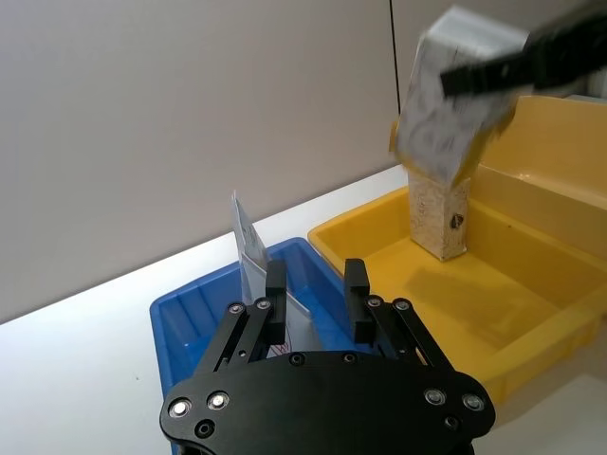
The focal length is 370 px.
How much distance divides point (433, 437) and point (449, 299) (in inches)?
12.83

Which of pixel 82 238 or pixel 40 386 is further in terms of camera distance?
pixel 82 238

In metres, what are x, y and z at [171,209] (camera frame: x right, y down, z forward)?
(-0.188, -0.028, 0.535)

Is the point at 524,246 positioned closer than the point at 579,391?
No

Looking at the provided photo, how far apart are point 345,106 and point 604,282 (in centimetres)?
41.4

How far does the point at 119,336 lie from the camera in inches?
17.45

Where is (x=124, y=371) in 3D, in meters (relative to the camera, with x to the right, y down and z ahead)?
(-0.192, 0.154, 0.399)

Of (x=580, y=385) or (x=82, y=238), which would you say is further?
(x=82, y=238)

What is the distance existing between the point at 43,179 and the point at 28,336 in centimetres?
19.9

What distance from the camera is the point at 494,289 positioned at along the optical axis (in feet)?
1.27

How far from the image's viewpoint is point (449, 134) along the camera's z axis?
251mm

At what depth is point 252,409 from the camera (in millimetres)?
101

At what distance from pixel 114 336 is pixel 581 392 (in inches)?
18.63

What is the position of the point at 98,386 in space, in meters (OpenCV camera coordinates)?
(-0.215, 0.166, 0.388)

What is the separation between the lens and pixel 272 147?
0.56 metres

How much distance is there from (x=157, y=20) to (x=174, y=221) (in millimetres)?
260

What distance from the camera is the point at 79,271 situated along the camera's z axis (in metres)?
0.52

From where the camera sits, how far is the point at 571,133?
18.47 inches

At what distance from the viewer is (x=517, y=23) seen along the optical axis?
63.6 cm

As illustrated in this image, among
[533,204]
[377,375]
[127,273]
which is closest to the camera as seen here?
[377,375]

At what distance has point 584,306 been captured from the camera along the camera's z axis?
0.901ft

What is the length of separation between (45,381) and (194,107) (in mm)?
365

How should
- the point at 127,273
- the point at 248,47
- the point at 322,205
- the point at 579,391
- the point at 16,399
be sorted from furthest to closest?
the point at 322,205 → the point at 127,273 → the point at 248,47 → the point at 16,399 → the point at 579,391
